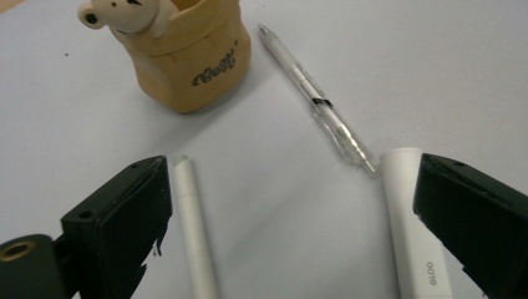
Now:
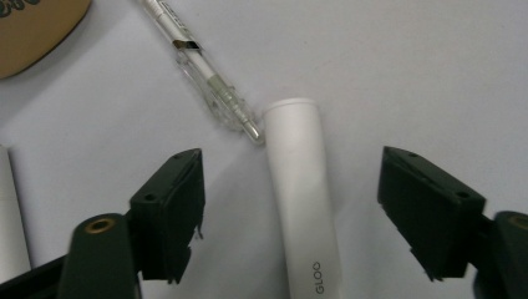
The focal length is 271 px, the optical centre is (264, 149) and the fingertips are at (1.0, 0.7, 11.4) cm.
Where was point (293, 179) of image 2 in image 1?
[408, 203]
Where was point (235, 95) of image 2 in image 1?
[358, 140]
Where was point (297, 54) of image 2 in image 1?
[398, 115]
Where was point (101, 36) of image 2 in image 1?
[254, 89]
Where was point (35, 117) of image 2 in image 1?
[208, 140]
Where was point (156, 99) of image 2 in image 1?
[295, 136]
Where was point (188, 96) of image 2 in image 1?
[318, 137]
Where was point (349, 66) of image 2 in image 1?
[438, 127]
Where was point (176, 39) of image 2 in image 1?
[314, 97]
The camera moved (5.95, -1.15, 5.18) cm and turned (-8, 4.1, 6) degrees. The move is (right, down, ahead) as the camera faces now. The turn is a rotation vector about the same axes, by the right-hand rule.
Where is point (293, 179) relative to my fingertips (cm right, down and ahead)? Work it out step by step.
In image 1: (408, 203)
Lens distortion: small
Corrected for the turn = (408, 203) rotated by (8, -4.1, -6) degrees = (385, 150)
Parallax in x = 385 − 293 = 92 px
Pixels from centre = 385 − 264 = 121 px
Depth = (focal length × move right − pixels from centre × move ahead) ÷ parallax = (271 × 5.95 − 121 × 5.18) ÷ 92 = (1612.45 − 626.78) ÷ 92 = 985.67 ÷ 92 = 10.7 cm
Right of the camera = (x − centre x) × depth ÷ focal length = (293 − 264) × 10.7 ÷ 271 = 1.1 cm
Down from the camera = (y − centre y) × depth ÷ focal length = (179 − 149) × 10.7 ÷ 271 = 1.2 cm
Offset = (right, down, depth) − fingertips = (1.1, 1.2, 10.7) − (1.0, 0.7, 11.4) = (0.1, 0.5, -0.7) cm
Between the fingers? yes
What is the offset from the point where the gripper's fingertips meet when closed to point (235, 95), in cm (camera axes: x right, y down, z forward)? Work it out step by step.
In image 1: (358, 140)
Lens distortion: small
Corrected for the turn = (358, 140) rotated by (8, -4.1, -6) degrees = (335, 94)
Parallax in x = 335 − 235 = 100 px
Pixels from centre = 335 − 264 = 71 px
Depth = (focal length × move right − pixels from centre × move ahead) ÷ parallax = (271 × 5.95 − 71 × 5.18) ÷ 100 = (1612.45 − 367.78) ÷ 100 = 1244.67 ÷ 100 = 12.4 cm
Right of the camera = (x − centre x) × depth ÷ focal length = (235 − 264) × 12.4 ÷ 271 = -1.3 cm
Down from the camera = (y − centre y) × depth ÷ focal length = (95 − 149) × 12.4 ÷ 271 = -2.5 cm
Offset = (right, down, depth) − fingertips = (-1.3, -2.5, 12.4) − (1.0, 0.7, 11.4) = (-2.3, -3.2, 1.0) cm
Between the fingers? no
